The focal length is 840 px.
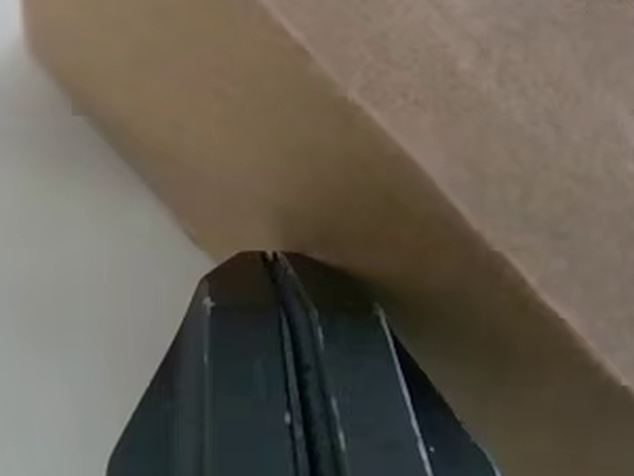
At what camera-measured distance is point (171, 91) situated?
9.8cm

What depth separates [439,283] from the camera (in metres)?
0.08

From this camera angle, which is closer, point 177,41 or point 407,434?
point 407,434

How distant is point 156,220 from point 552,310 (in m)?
0.06

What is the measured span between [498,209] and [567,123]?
1.2cm

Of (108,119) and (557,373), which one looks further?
(108,119)

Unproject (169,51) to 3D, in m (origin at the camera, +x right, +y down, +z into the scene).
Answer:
(-0.017, -0.022, 0.095)

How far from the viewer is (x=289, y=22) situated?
0.08 meters

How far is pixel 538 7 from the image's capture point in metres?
0.09

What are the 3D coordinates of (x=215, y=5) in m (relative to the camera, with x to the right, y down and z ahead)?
(-0.010, -0.024, 0.084)

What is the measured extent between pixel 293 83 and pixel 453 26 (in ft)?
0.05

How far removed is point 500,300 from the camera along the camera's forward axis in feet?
0.25

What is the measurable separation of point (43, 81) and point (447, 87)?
6.6 centimetres

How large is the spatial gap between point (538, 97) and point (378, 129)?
0.02 m

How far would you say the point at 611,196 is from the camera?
7.9 centimetres

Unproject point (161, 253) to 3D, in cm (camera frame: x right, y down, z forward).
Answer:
(-2.2, 0.2, 11.5)

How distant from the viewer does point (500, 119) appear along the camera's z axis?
8.0cm

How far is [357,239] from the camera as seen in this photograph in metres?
0.09

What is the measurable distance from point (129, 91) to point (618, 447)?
6.8 centimetres

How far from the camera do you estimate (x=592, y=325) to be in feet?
0.24
